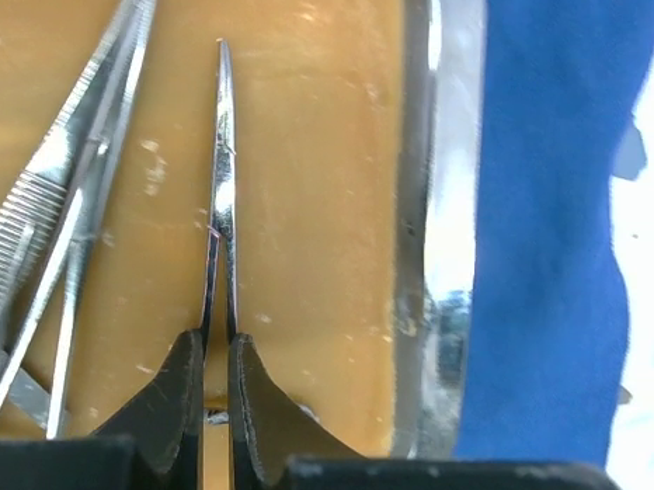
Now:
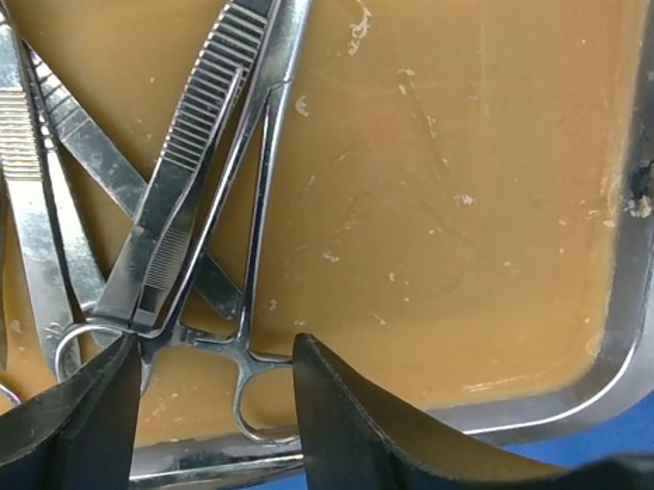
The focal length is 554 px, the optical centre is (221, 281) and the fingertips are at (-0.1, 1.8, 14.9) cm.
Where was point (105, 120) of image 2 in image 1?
out of view
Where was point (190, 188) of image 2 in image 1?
out of view
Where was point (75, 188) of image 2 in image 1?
out of view
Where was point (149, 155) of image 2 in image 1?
out of view
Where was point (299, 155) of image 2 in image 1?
[108, 280]
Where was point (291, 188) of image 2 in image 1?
[102, 309]
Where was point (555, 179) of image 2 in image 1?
[339, 301]
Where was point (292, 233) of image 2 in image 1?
[107, 347]
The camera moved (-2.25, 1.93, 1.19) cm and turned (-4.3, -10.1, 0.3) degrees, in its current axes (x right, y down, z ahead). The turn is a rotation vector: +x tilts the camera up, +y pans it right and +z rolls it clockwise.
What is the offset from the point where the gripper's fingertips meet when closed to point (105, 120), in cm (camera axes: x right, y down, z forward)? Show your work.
Match in image 1: out of view, so can't triangulate
Depth ~ 12.9 cm
Right of the camera = (x - centre x) * depth / focal length = (105 - 221) * 12.9 / 554 = -2.7 cm
Down from the camera = (y - centre y) * depth / focal length = (120 - 281) * 12.9 / 554 = -3.7 cm
Offset = (right, down, depth) - fingertips = (-2.7, -3.7, 12.9) - (-0.1, 1.8, 14.9) = (-2.6, -5.5, -2.0) cm
Between the fingers? no
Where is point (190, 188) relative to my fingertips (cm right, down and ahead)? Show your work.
Match in image 1: out of view, so can't triangulate
Depth ~ 13.4 cm
Right of the camera = (x - centre x) * depth / focal length = (190 - 221) * 13.4 / 554 = -0.7 cm
Down from the camera = (y - centre y) * depth / focal length = (188 - 281) * 13.4 / 554 = -2.2 cm
Offset = (right, down, depth) - fingertips = (-0.7, -2.2, 13.4) - (-0.1, 1.8, 14.9) = (-0.6, -4.0, -1.5) cm
Between the fingers? no
